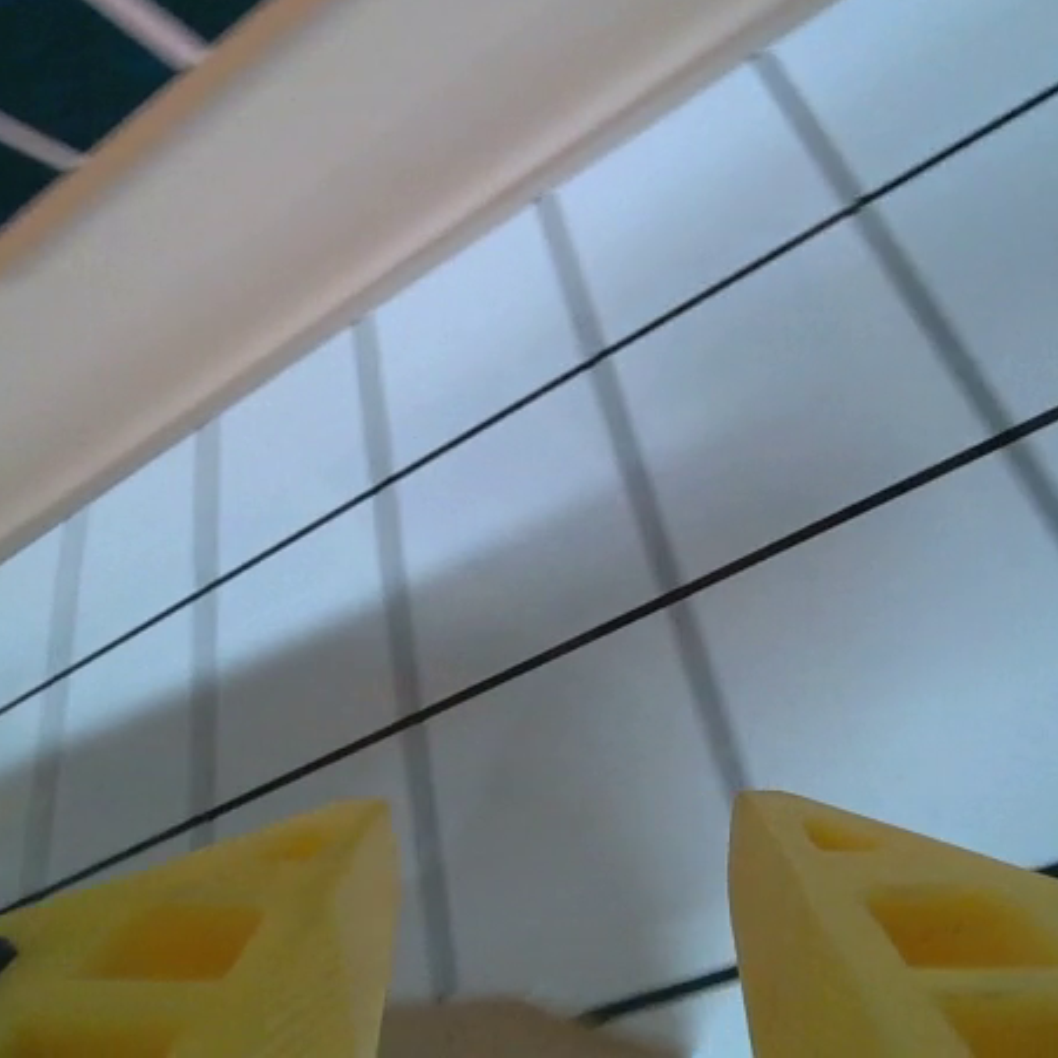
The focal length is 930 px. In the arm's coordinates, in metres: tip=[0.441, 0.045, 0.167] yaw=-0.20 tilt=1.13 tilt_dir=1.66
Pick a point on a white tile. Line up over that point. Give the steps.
White tile: at (981, 15)
Going straight down, the gripper lands at: (927, 980)
Error right in the image ~ 0.087 m
Error up in the image ~ 0.280 m
Image right, in the arm's axes = (cos(yaw), sin(yaw)) = (cos(-0.20), sin(-0.20)) = (0.980, -0.199)
Image up, in the arm's axes = (-sin(yaw), cos(yaw)) = (0.199, 0.980)
Move = error right * image right + error up * image up = 0.087 * (0.980, -0.199) + 0.280 * (0.199, 0.980) = (0.141, 0.257) m
Target = tip + move = (0.441, 0.045) + (0.141, 0.257) = (0.582, 0.302) m
Length of the move = sqrt(0.141**2 + 0.257**2) = 0.293 m
Lined up already (within 0.02 m)? 0.293 >= 0.02, so no
